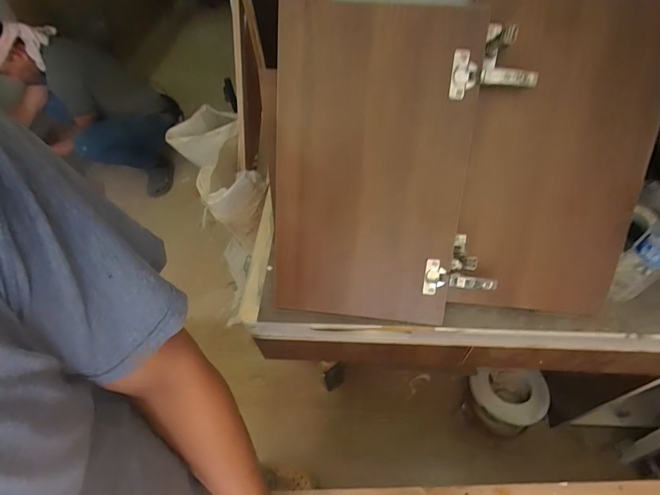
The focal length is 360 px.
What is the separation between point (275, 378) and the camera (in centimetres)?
141.1

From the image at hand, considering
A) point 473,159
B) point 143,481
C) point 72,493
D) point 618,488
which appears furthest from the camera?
point 618,488

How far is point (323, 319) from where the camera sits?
662 millimetres

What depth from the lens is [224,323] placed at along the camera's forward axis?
1.57 metres

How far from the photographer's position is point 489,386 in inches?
50.80

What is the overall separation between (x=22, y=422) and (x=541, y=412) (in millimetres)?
1425

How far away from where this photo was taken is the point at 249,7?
0.75m

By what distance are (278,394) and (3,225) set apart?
1.35 metres

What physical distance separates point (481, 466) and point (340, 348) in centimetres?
80.5

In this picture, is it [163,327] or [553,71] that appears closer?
[163,327]

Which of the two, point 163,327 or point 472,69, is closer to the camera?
point 163,327

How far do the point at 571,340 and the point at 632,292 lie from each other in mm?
135

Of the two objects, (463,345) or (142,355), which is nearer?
(142,355)

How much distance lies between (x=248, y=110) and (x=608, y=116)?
2.784 feet

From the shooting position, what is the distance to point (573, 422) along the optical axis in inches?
45.74

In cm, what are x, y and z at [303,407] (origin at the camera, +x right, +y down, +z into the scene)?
(-9.8, 61.9, 136.1)

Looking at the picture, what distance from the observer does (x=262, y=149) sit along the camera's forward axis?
1.14 meters

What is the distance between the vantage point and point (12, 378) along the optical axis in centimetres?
18.9

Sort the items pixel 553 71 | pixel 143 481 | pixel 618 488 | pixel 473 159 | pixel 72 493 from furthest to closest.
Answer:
1. pixel 618 488
2. pixel 473 159
3. pixel 553 71
4. pixel 143 481
5. pixel 72 493

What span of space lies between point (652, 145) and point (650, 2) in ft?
0.66

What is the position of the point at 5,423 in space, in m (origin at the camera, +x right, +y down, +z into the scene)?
(-0.156, 0.086, 0.183)

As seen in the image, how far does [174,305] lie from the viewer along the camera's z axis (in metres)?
0.28

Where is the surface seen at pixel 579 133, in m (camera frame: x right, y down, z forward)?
(0.404, -0.182, 0.568)
